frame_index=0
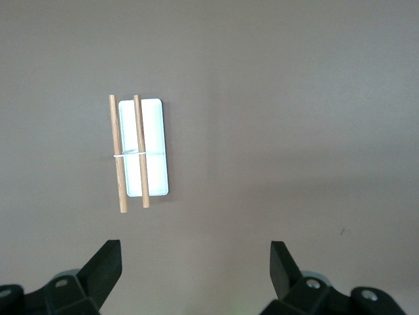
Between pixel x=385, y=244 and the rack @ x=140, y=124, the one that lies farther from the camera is pixel x=385, y=244.
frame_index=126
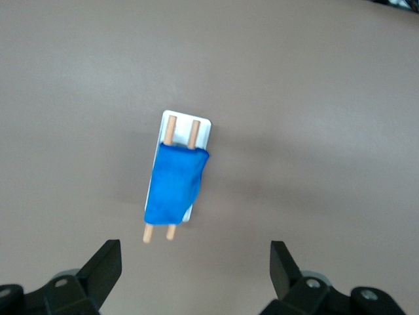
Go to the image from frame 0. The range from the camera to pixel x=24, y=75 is sixty-three centimetres.
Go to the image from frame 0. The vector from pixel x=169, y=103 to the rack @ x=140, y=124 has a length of twelve centimetres.
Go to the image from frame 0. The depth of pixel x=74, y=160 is sixty-five centimetres.
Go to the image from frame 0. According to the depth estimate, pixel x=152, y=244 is sixty-seven centimetres from the camera.
